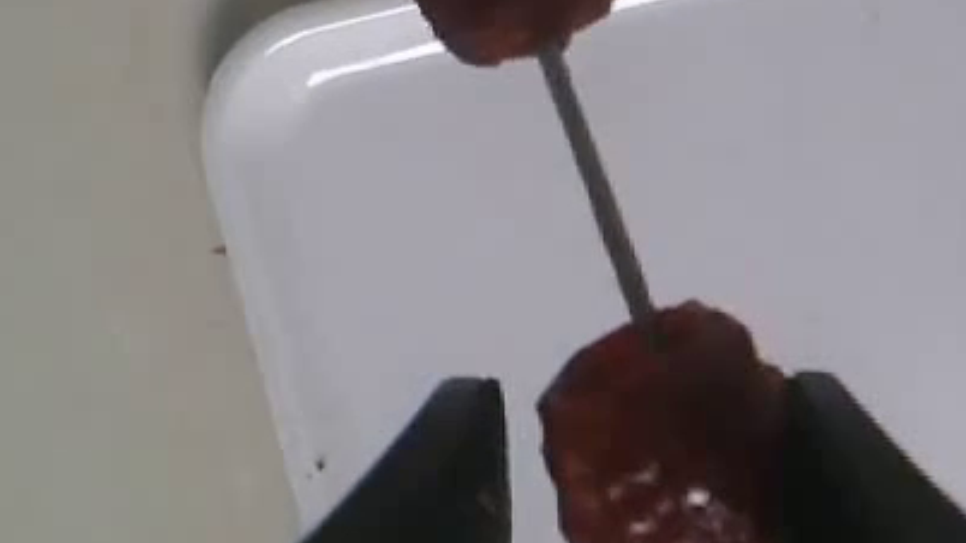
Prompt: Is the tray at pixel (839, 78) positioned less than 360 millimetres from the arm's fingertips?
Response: Yep.

